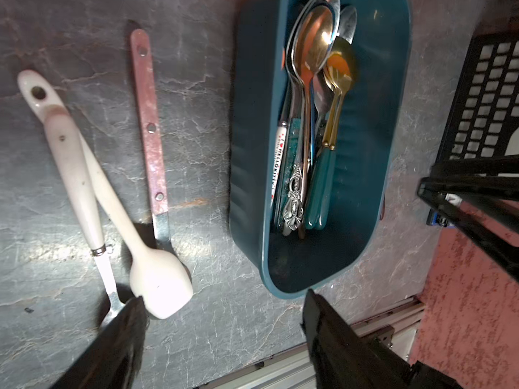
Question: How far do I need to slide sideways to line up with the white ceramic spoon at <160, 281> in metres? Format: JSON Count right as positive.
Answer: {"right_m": -0.047}

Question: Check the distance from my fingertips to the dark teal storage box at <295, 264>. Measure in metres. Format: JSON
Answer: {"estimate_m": 0.158}

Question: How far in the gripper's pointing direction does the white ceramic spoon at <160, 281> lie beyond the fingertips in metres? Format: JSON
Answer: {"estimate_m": 0.059}

